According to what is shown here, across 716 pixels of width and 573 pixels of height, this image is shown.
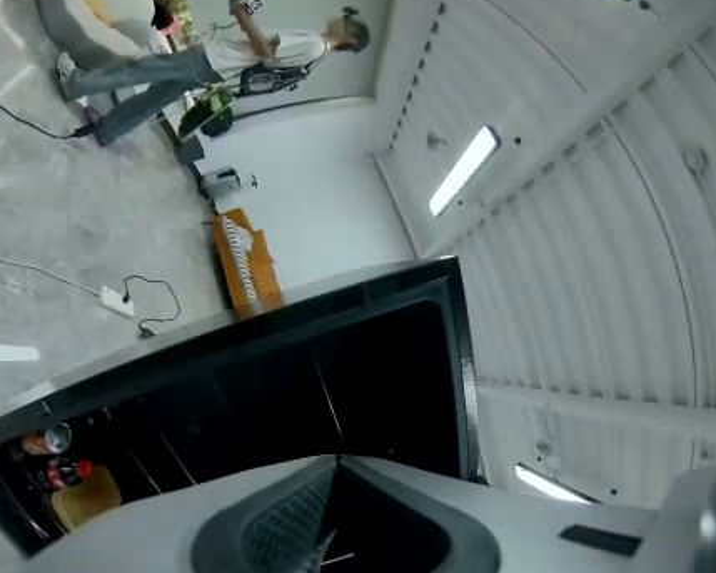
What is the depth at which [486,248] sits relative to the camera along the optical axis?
8.519 ft

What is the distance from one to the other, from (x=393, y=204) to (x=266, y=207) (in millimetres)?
1856

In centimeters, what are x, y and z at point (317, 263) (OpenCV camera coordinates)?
(-53.1, -32.1, 338.9)

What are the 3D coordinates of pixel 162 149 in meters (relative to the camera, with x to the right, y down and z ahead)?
(-1.912, -1.489, 2.060)

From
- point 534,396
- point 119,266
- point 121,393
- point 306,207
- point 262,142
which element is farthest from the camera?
point 306,207

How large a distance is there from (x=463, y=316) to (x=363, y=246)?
132.40 inches

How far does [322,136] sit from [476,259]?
256.9 centimetres

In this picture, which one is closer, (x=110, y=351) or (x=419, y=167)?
(x=110, y=351)

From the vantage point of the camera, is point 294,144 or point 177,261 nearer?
point 177,261

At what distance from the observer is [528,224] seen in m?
2.016

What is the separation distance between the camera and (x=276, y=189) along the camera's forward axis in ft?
11.658

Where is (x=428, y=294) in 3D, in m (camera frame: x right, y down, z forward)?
(0.069, 0.007, 0.248)

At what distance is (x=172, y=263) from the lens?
1.684m

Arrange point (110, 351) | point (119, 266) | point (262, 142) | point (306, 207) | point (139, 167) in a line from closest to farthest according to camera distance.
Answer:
point (110, 351) < point (119, 266) < point (139, 167) < point (262, 142) < point (306, 207)

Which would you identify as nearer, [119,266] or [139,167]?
[119,266]

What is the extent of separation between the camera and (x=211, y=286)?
239.5cm

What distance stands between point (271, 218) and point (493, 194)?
2723 millimetres

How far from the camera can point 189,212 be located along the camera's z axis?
242.1 centimetres

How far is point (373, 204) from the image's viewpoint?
12.416 ft

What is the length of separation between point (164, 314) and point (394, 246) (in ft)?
9.856

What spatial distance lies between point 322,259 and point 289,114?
192.1 cm

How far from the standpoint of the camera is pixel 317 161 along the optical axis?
375.8 centimetres

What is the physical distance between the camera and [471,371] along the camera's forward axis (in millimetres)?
268
